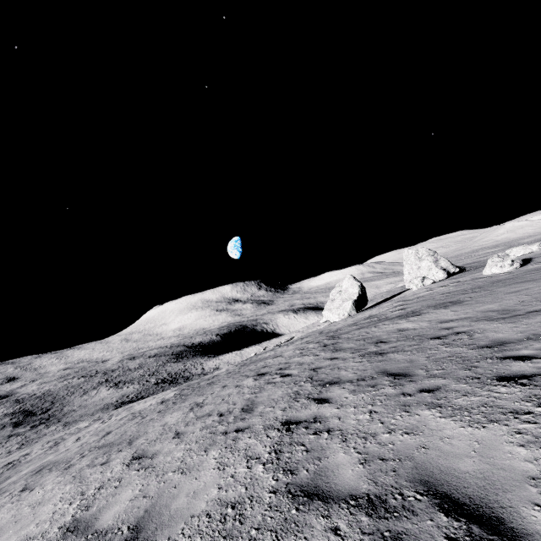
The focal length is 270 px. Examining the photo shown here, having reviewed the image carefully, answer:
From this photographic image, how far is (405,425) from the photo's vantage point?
4340mm

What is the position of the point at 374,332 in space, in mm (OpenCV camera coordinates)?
(4945, 2943, 12812)

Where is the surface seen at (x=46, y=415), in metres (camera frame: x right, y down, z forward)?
(-48.51, 31.34, 58.47)

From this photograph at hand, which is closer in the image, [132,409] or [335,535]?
[335,535]

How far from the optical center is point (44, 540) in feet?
14.9

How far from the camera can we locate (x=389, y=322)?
13.9 meters

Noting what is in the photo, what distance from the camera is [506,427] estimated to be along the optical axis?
11.8ft

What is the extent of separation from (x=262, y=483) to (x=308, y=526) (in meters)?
1.17

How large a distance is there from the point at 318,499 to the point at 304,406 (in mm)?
3064

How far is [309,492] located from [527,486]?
2.34m

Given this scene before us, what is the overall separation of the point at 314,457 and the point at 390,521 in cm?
161

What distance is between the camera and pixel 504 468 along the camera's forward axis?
9.78 feet

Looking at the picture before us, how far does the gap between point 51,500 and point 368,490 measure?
7190 millimetres

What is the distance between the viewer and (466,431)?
12.3 ft

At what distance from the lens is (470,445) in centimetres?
348

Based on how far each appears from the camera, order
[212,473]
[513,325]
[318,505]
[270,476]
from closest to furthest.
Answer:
[318,505]
[270,476]
[212,473]
[513,325]

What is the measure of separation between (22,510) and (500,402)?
33.2 ft

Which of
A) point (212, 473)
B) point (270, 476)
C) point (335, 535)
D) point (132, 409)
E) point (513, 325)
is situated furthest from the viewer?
point (132, 409)

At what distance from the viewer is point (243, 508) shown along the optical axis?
3617 millimetres

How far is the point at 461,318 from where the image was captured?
1015 centimetres

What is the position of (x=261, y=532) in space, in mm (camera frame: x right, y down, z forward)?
(-103, 3034, 3127)

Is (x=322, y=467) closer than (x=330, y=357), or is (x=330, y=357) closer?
(x=322, y=467)

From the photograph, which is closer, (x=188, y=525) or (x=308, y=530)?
(x=308, y=530)
